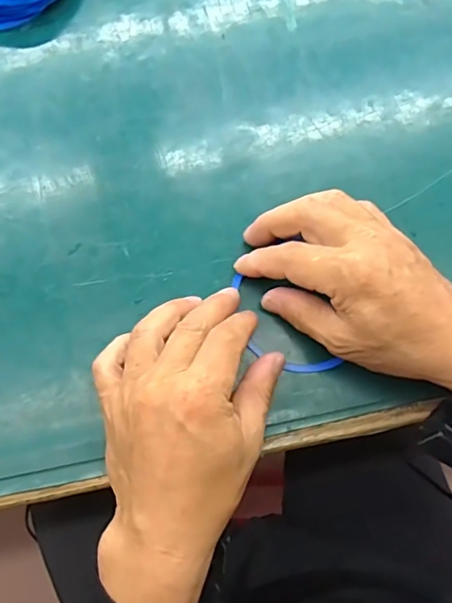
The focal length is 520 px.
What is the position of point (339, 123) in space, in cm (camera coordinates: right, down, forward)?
(8.1, -12.8, 38.5)

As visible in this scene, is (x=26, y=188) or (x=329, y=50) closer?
(x=26, y=188)

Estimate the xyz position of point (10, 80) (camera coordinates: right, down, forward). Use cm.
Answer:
(-15.9, -16.3, 38.2)

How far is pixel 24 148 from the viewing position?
36.9 cm

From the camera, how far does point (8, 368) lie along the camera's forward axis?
13.13 inches

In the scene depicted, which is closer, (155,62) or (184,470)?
(184,470)

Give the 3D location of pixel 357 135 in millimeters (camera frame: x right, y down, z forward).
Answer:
(94, -119, 384)

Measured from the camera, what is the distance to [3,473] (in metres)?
0.313

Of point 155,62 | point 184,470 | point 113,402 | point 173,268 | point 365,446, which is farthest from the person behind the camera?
point 365,446

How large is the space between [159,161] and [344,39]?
0.550ft

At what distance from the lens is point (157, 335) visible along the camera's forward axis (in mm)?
306

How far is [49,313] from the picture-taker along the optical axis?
34.1cm

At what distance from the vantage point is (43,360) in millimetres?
335

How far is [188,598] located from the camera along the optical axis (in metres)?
0.269

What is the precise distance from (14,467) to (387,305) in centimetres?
24.2

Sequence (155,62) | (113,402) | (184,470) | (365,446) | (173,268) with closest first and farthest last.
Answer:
(184,470) < (113,402) < (173,268) < (155,62) < (365,446)

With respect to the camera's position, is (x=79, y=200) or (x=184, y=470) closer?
(x=184, y=470)

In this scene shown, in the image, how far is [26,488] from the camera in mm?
312

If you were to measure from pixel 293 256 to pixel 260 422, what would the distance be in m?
0.099

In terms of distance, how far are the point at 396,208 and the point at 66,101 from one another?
248 mm

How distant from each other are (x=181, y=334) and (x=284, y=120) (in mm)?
184

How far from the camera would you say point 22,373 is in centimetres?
33.3

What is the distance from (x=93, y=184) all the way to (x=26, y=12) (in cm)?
14.5
